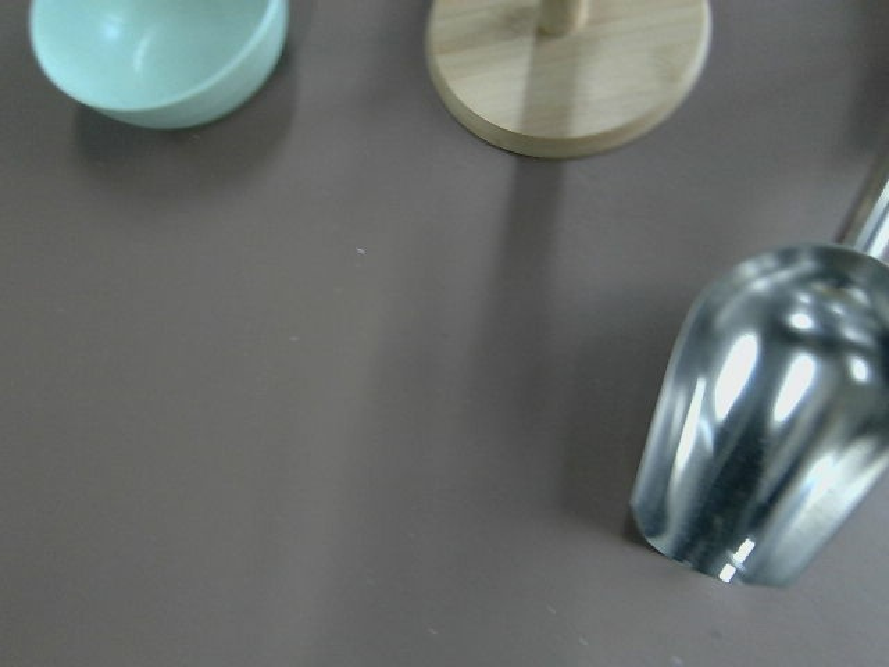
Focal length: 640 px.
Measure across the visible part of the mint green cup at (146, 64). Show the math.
Physical span ≈ 11.9 cm
Edges: (40, 64), (274, 64)
Span in the image = 274 - 40 = 234 px
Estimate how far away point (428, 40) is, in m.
0.36
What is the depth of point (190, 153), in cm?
36.7
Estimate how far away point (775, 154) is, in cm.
32.4
